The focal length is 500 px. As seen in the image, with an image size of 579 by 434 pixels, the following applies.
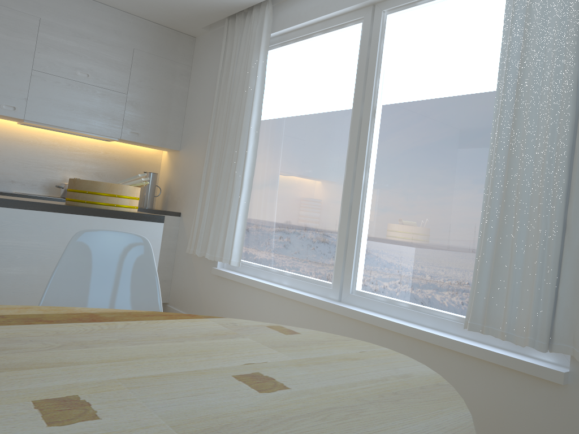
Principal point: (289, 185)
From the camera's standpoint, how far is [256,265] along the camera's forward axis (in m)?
3.85

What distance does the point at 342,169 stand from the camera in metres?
3.30

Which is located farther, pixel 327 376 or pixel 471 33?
pixel 471 33

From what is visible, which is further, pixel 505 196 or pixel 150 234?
pixel 150 234

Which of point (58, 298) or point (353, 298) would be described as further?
point (353, 298)

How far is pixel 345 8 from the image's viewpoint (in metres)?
3.36

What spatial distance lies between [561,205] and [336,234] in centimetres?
148

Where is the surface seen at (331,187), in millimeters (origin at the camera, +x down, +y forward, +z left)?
(13, 3361, -279)

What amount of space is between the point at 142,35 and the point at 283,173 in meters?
2.06

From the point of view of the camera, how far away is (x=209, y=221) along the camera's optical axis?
13.7 feet

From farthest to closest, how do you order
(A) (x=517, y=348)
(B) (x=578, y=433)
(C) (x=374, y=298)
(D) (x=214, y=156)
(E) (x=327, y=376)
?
(D) (x=214, y=156) > (C) (x=374, y=298) > (A) (x=517, y=348) > (B) (x=578, y=433) > (E) (x=327, y=376)

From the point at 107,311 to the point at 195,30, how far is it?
4016 mm

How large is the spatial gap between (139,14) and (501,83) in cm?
342

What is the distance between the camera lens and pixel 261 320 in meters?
3.59

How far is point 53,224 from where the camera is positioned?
7.71 feet

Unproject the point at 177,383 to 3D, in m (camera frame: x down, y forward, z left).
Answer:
(0.32, 0.82, 0.18)

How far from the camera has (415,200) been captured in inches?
111

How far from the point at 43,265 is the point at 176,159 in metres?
2.73

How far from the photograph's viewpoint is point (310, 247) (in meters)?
3.43

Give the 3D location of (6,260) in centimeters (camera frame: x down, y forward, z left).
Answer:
(33, 223, 126)

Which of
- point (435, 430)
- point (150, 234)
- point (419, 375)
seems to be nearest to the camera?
point (435, 430)

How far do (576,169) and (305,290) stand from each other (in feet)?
6.15

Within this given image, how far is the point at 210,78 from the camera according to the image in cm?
466
